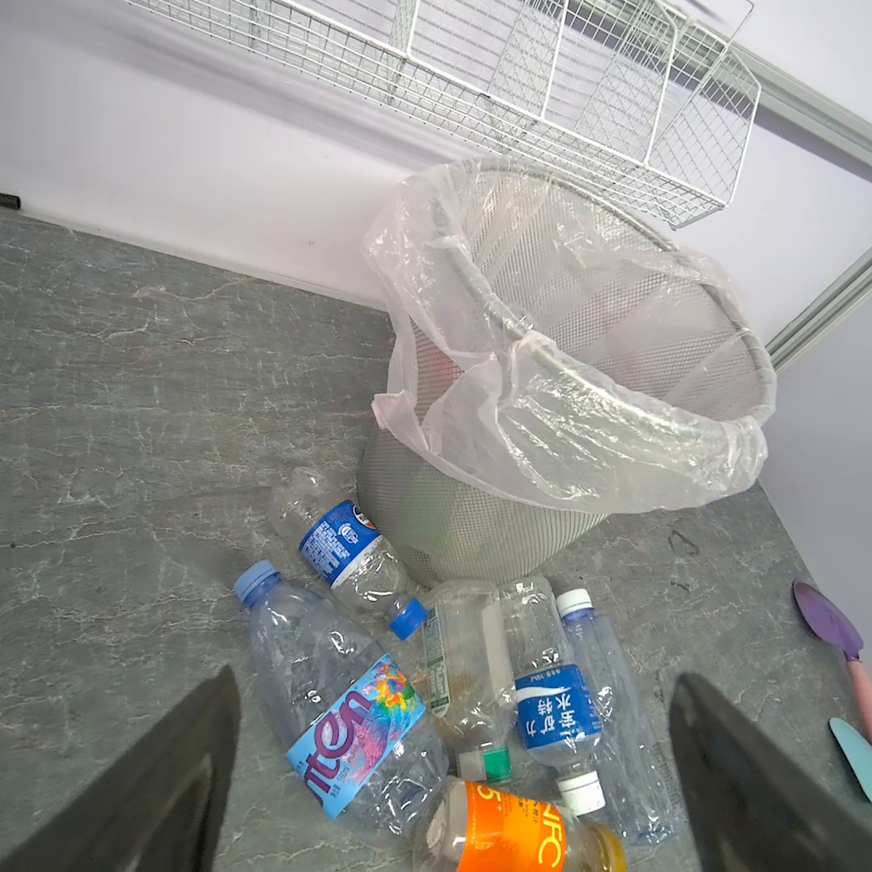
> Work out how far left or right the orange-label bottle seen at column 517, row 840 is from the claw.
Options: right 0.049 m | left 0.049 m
right 0.049 m
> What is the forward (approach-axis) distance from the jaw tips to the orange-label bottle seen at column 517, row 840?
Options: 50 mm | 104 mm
104 mm
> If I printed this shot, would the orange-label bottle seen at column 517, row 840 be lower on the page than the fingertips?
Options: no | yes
yes
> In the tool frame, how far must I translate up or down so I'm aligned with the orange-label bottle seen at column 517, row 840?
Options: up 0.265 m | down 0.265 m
down 0.265 m
